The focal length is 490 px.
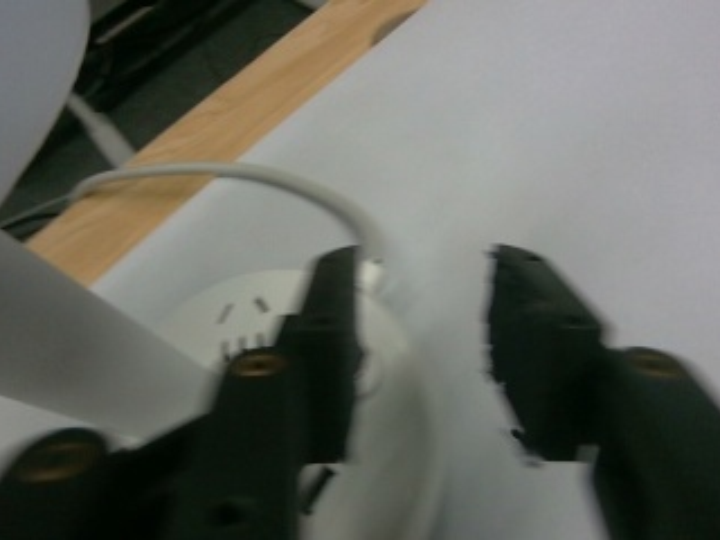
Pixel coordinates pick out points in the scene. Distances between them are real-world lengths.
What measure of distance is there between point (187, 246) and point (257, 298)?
0.088 meters

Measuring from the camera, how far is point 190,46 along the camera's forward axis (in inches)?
62.64

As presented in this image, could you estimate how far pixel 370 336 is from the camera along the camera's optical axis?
0.154 metres

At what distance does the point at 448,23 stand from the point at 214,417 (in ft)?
0.885

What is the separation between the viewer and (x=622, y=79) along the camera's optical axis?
0.215 meters

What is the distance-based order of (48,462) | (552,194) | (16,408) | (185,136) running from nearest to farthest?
(48,462), (552,194), (16,408), (185,136)

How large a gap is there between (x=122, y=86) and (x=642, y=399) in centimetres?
180.8

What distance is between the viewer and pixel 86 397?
96mm

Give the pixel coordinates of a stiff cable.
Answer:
(232, 172)

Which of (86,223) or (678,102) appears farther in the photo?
(86,223)

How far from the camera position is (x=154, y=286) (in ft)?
0.775

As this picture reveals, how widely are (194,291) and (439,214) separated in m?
0.116

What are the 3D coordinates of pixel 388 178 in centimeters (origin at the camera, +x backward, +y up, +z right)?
(-22.6, 4.2, 1.3)

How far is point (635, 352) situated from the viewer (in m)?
0.073

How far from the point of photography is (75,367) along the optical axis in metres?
0.091

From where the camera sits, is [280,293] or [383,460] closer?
[383,460]

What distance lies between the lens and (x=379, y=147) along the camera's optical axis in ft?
0.780

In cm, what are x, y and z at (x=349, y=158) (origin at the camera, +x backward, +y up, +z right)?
(-24.0, 5.5, -0.5)
